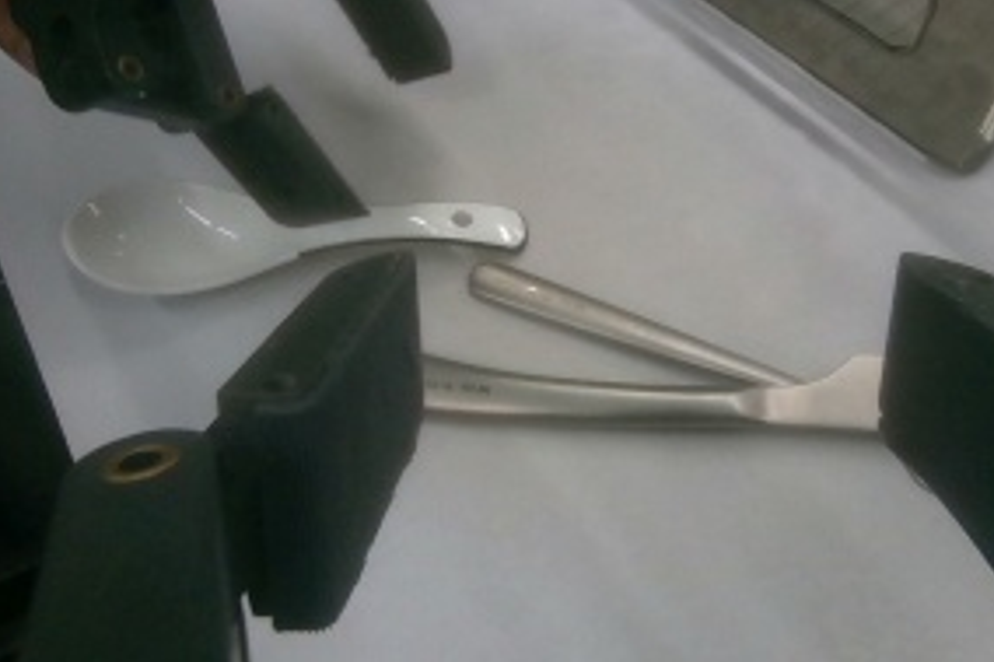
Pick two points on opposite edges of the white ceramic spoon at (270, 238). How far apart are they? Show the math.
Real size ~ 13.3 cm
Edge pixels: (64, 238), (523, 238)
Size in the image = 523 - 64 = 459 px
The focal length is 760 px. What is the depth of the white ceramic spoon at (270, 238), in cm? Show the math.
Depth = focal length * real size / size in the image = 760 * 13.3 / 459 = 22.0 cm
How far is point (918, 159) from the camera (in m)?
0.259
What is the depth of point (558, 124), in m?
0.271
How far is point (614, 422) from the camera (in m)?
0.207
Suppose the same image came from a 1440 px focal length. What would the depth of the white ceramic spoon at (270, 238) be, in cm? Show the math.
Depth = focal length * real size / size in the image = 1440 * 13.3 / 459 = 41.7 cm
